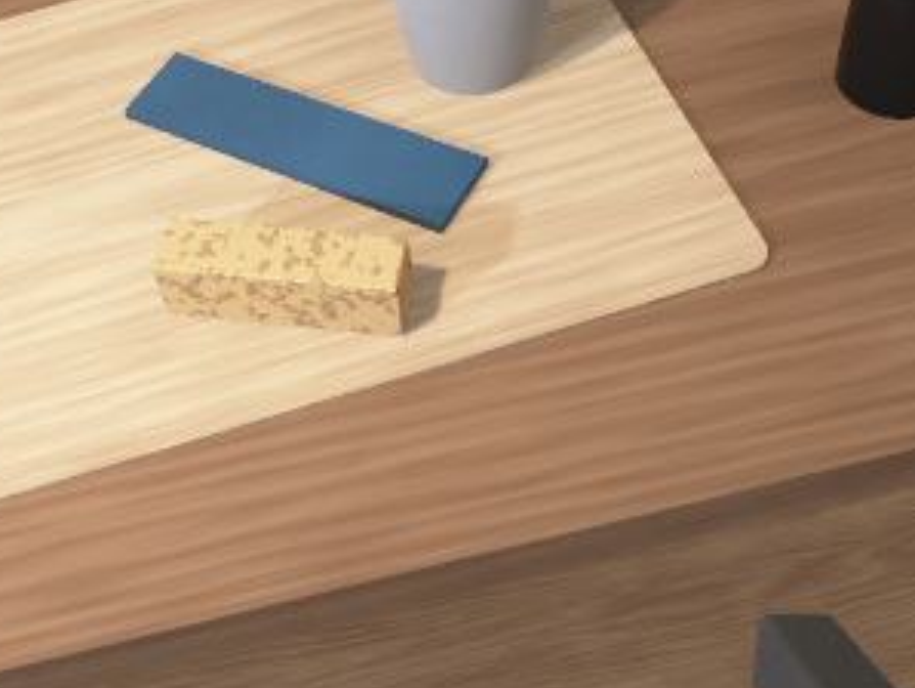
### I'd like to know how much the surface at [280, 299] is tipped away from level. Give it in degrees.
90

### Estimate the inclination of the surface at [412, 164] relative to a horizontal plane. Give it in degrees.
0

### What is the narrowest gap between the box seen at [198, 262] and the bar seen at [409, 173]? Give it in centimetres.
2

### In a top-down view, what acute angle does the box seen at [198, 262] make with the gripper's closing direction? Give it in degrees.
12

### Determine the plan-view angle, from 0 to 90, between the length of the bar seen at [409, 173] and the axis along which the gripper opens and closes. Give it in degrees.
31

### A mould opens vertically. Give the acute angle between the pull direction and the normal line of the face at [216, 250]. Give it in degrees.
0

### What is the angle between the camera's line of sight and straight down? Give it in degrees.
35

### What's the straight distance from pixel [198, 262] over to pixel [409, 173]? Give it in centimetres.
8

